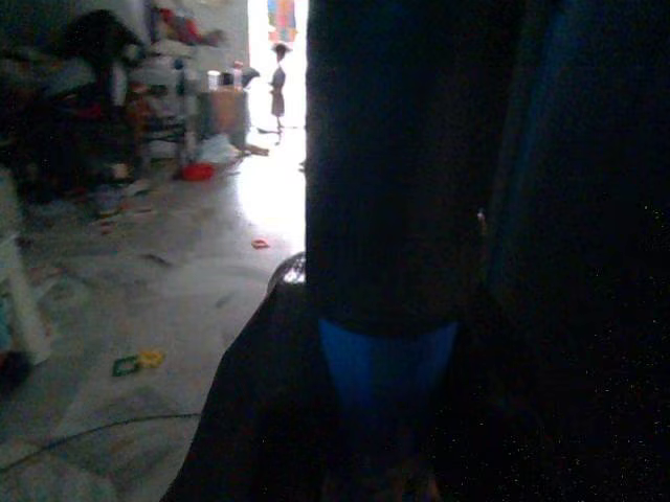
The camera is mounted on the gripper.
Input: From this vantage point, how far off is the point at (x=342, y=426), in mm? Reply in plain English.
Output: The camera sees the point at (x=342, y=426) at a depth of 64 mm.
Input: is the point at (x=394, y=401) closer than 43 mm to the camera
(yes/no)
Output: no
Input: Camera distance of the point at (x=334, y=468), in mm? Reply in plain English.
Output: Measured from the camera, the point at (x=334, y=468) is 67 mm away.
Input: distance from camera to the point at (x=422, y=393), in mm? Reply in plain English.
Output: The distance between the camera and the point at (x=422, y=393) comes out to 63 mm.
